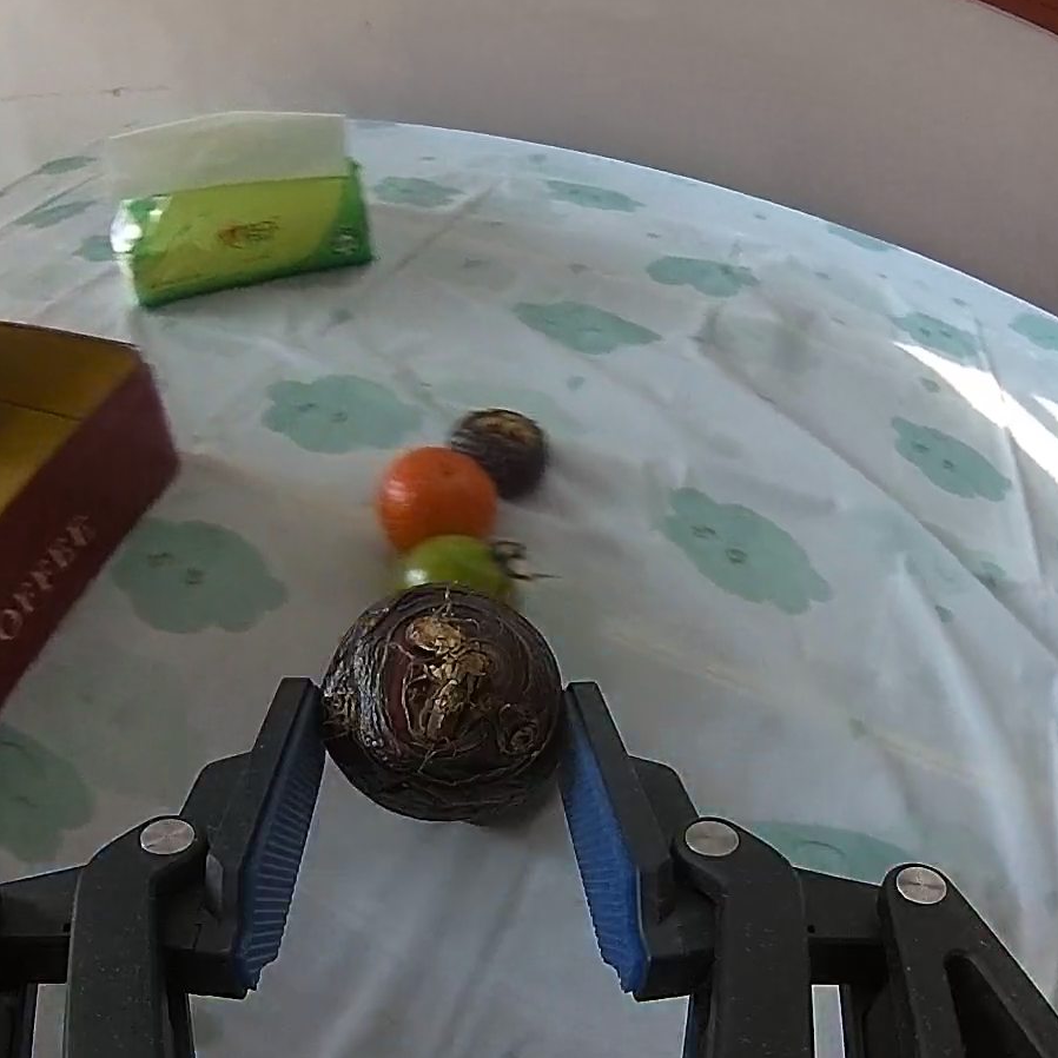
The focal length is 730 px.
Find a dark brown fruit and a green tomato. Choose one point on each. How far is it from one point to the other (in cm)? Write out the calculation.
Dark brown fruit: at (442, 693), depth ≈ 10.5 cm
Green tomato: at (442, 560), depth ≈ 19.4 cm
Difference across the image ≈ 1.4 cm
Depth difference = 19.4 − 10.5 = 8.9 cm
Distance = √(difference across the image² + depth difference²) = √(1.4² + 8.9²) = 9.0 cm
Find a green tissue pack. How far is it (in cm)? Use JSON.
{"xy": [232, 199], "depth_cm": 33.6}
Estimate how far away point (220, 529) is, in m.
0.247
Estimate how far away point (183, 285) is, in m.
0.356
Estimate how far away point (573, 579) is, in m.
0.230
